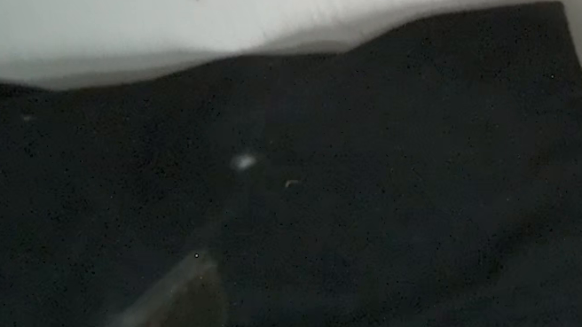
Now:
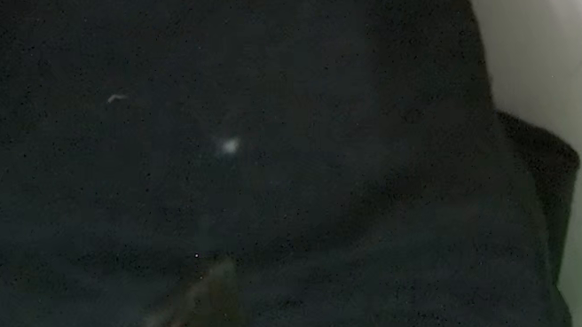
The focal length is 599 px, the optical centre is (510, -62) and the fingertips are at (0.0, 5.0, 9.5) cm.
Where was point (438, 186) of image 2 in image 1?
[561, 225]
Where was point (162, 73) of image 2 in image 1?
[322, 157]
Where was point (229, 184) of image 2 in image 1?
[379, 246]
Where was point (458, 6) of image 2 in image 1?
[575, 77]
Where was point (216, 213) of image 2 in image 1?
[367, 272]
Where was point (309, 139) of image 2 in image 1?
[451, 199]
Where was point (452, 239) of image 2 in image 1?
[573, 270]
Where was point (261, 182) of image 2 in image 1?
[406, 240]
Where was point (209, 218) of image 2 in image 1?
[361, 277]
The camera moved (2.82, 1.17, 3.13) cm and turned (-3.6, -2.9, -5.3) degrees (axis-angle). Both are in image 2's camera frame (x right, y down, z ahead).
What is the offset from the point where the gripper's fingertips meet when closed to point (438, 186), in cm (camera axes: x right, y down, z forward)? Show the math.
Same point in image 1: (561, 225)
Lens distortion: small
Without the rotation = (561, 225) rotated by (3.6, 2.9, 5.3) degrees = (565, 186)
Parallax in x = 565 − 438 = 127 px
Pixels from centre = 565 − 510 = 55 px
Depth = (focal length × move right − pixels from centre × move ahead) ÷ parallax = (599 × 2.82 − 55 × 3.13) ÷ 127 = (1689.18 − 172.15) ÷ 127 = 1517.03 ÷ 127 = 11.9 cm
Right of the camera ≈ -1.4 cm
Down from the camera ≈ 4.7 cm
Offset = (right, down, depth) − fingertips = (-1.4, 4.7, 11.9) − (0.0, 5.0, 9.5) = (-1.4, -0.3, 2.4) cm
Would closing now pinch that exact spot? no
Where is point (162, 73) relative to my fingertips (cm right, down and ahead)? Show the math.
Same point in image 1: (322, 157)
Lens distortion: small
Without the rotation = (322, 157) rotated by (3.6, 2.9, 5.3) degrees = (341, 96)
Parallax in x = 341 − 162 = 179 px
Pixels from centre = 341 − 510 = -169 px
Depth = (focal length × move right − pixels from centre × move ahead) ÷ parallax = (599 × 2.82 − (-169) × 3.13) ÷ 179 = (1689.18 − (-528.97)) ÷ 179 = 2218.15 ÷ 179 = 12.4 cm
Right of the camera ≈ -7.2 cm
Down from the camera ≈ 2.6 cm
Offset = (right, down, depth) − fingertips = (-7.2, 2.6, 12.4) − (0.0, 5.0, 9.5) = (-7.2, -2.4, 2.9) cm
Would closing now pinch that exact spot? no
